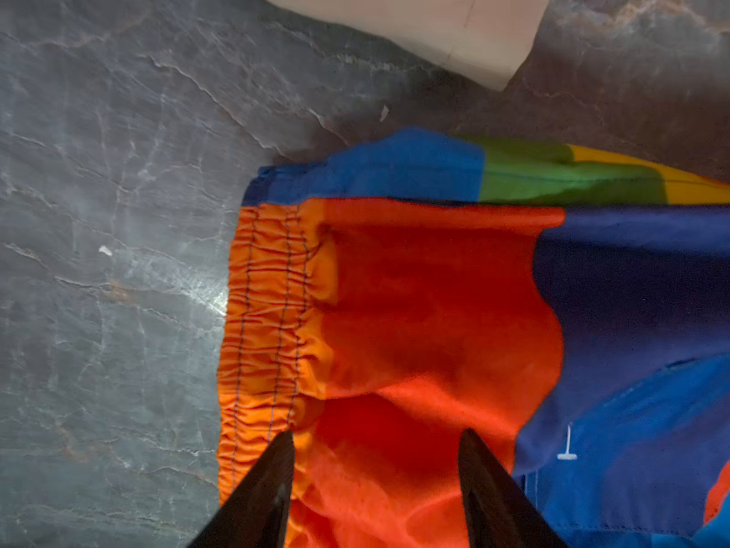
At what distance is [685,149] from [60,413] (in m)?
0.350

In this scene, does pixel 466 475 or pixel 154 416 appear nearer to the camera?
pixel 466 475

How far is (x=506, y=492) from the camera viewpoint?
0.223 ft

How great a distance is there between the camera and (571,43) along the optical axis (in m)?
0.131

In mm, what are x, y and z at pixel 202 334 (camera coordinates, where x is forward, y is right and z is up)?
(165, -85, -29)

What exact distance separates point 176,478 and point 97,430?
0.051 metres

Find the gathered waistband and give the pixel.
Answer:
(268, 308)

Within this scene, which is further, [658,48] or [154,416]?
[154,416]

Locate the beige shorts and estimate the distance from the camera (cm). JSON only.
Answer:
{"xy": [463, 33], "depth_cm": 9.9}

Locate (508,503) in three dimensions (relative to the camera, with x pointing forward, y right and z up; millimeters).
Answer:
(65, 31, -46)

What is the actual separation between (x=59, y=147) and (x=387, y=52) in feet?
0.480

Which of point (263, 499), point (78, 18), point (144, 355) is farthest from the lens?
point (144, 355)

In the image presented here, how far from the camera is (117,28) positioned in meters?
0.126

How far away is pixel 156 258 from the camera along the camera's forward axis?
0.153m

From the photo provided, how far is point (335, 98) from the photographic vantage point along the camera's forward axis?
13.5 centimetres

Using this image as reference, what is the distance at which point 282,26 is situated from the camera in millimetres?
127

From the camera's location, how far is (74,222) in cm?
14.7

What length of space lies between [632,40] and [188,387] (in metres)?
0.268

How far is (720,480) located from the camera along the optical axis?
0.155 meters
